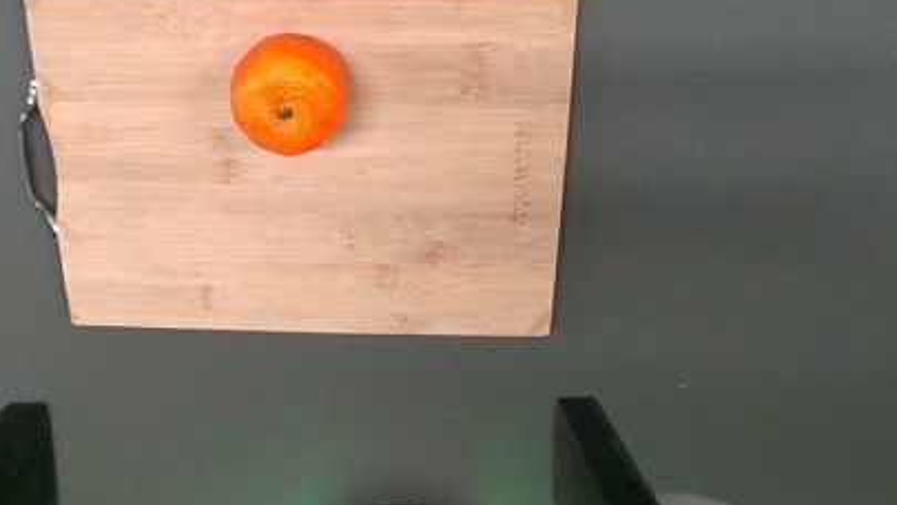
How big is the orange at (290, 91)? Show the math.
Physical size: about 6.8 cm
Edge pixels: (290, 34), (290, 153)
Size in the image = 153 - 34 = 119 px
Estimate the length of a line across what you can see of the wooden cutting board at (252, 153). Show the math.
Physical size: about 32.3 cm
Edge pixels: (53, 150), (562, 160)
Size in the image = sqrt((562 - 53)^2 + (160 - 150)^2) = 509 px
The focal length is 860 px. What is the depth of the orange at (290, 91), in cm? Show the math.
Depth = focal length * physical size / size in the image = 860 * 6.8 / 119 = 49.1 cm
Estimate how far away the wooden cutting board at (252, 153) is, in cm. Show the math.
Depth = focal length * physical size / size in the image = 860 * 32.3 / 509 = 54.6 cm
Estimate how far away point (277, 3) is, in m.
0.510
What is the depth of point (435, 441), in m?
0.624
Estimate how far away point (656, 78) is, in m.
0.526
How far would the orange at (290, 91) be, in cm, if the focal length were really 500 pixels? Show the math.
Depth = focal length * physical size / size in the image = 500 * 6.8 / 119 = 28.6 cm
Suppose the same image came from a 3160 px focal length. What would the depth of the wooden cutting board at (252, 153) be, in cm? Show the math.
Depth = focal length * physical size / size in the image = 3160 * 32.3 / 509 = 200.5 cm
